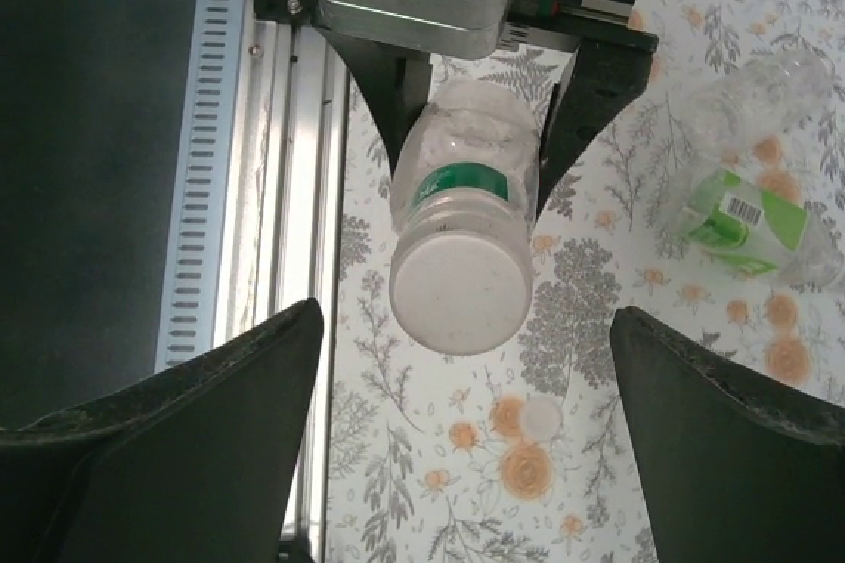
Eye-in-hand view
Tell me: left or right, which way does the small loose white cap at (545,417) have to move in this photo to be in line with the gripper? -> left
If a person carried the small loose white cap at (545,417) to the wide white cap at (458,285), would they be moving it farther from the camera or closer to the camera? -> closer
Which way does the small loose white cap at (545,417) have to go in the picture to reach the wide white cap at (458,285)? Up or down? -> up
